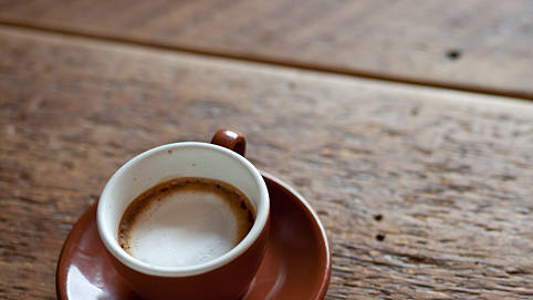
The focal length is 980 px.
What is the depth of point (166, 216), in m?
0.409
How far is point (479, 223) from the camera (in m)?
0.451
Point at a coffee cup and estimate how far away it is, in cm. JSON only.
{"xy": [187, 225], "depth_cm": 40.9}
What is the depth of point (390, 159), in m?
0.479
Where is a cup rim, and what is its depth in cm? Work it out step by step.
Location: (187, 268)
Opposite edges: (98, 228), (269, 204)
Span in pixels = √((269 - 98)² + (228 - 204)²) = 173 px
Physical span ≈ 6.5 cm
Distance = focal length · physical span / span in pixels = 980 · 6.5 / 173 = 36.8 cm
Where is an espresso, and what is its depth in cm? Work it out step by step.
Location: (185, 221)
Opposite edges: (118, 235), (253, 209)
Span in pixels = √((253 - 118)² + (235 - 209)²) = 137 px
Physical span ≈ 5.7 cm
Distance = focal length · physical span / span in pixels = 980 · 5.7 / 137 = 40.8 cm
